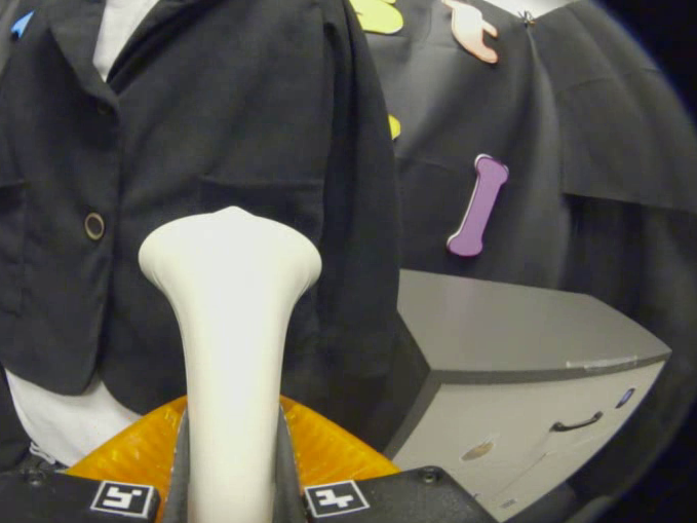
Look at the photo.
<question>What is the depth value of the black jacket located at (x=189, y=160)? Round it. Reply in plain English.</question>
<answer>The z-distance from the camera to the black jacket located at (x=189, y=160) is 22 centimeters.</answer>
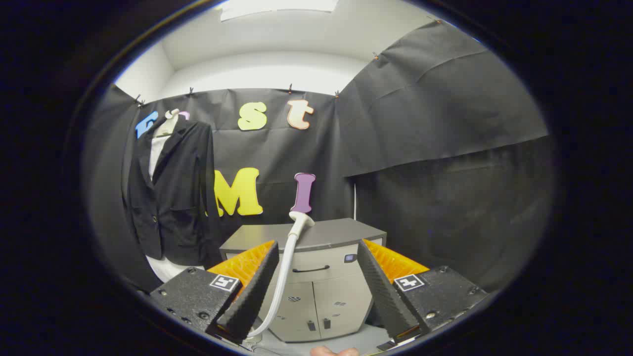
<question>What is the depth value of the point at (x=270, y=144)? Round it. Reply in plain English.</question>
<answer>The z-distance from the camera to the point at (x=270, y=144) is 95 centimeters.</answer>
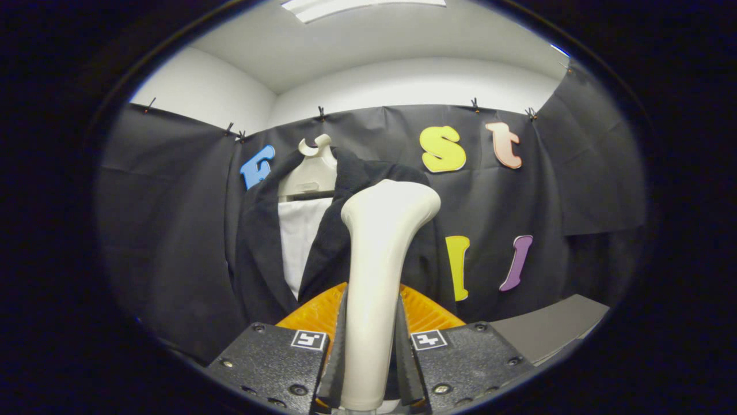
<question>What is the depth value of the white panel located at (x=297, y=236)? Round it. Reply in plain English.</question>
<answer>The z-distance from the camera to the white panel located at (x=297, y=236) is 29 centimeters.</answer>
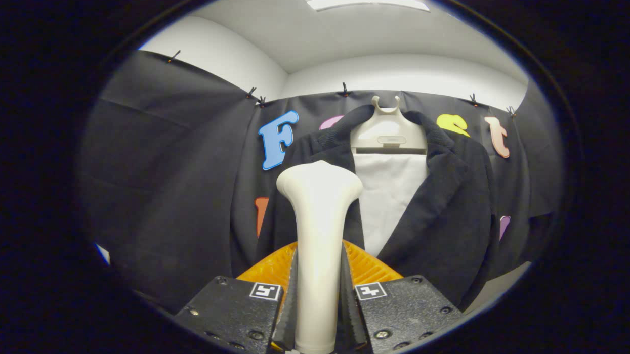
<question>What is the depth value of the white panel located at (x=386, y=195)? Round it. Reply in plain English.</question>
<answer>The z-distance from the camera to the white panel located at (x=386, y=195) is 20 centimeters.</answer>
